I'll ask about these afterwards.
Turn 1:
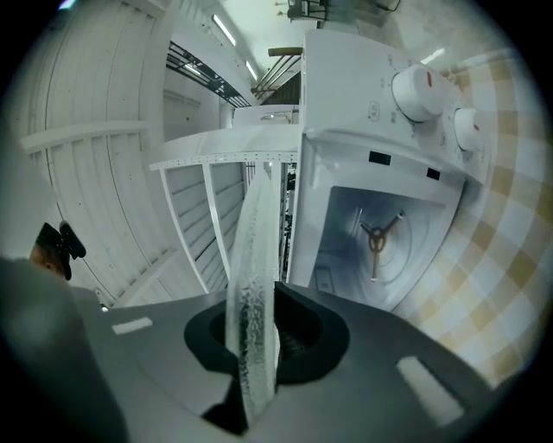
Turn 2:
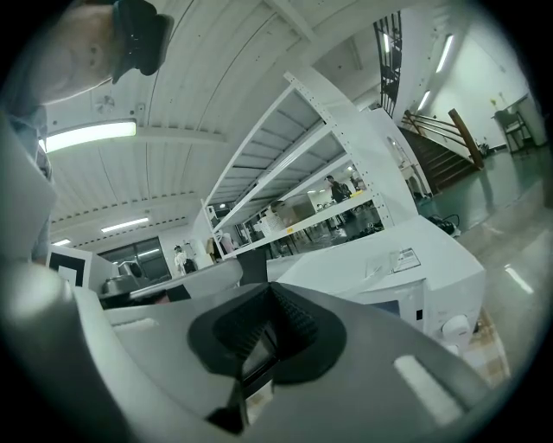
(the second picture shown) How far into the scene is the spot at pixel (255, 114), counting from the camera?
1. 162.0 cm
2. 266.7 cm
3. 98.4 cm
1
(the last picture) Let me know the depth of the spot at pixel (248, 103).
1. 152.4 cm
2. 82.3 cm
1
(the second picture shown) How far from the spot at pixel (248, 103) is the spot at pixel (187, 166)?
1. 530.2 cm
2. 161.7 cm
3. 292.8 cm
2
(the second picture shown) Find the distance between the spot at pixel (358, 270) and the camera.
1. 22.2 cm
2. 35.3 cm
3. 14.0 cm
1
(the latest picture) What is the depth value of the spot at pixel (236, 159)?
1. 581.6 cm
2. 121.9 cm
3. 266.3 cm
2
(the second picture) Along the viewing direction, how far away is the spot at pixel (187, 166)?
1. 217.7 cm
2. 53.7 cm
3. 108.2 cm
1
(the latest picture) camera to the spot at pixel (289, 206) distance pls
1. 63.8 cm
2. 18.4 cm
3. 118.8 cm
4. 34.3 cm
3
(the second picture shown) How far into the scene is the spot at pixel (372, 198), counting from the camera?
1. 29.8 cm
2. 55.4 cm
2
